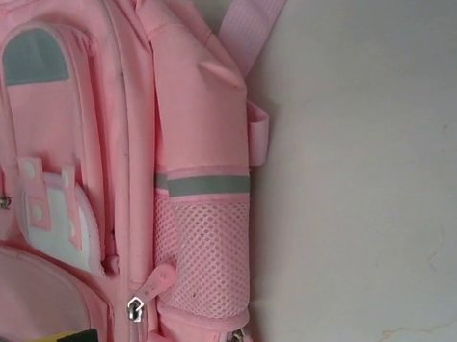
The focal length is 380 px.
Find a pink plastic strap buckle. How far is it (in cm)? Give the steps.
Pixel: (30, 166)
Edges: (29, 157), (40, 228)
Size in the image = √((40 − 29)² + (228 − 157)²) = 72 px
Physical size ≈ 5.1 cm
Depth = focal length × physical size ÷ size in the image = 380 × 5.1 ÷ 72 = 26.9 cm
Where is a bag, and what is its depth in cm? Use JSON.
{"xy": [105, 89], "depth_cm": 21.0}
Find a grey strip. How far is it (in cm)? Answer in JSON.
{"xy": [32, 60], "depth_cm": 24.5}
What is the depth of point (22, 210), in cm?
27.9
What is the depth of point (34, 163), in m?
0.261
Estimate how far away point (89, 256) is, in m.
0.230
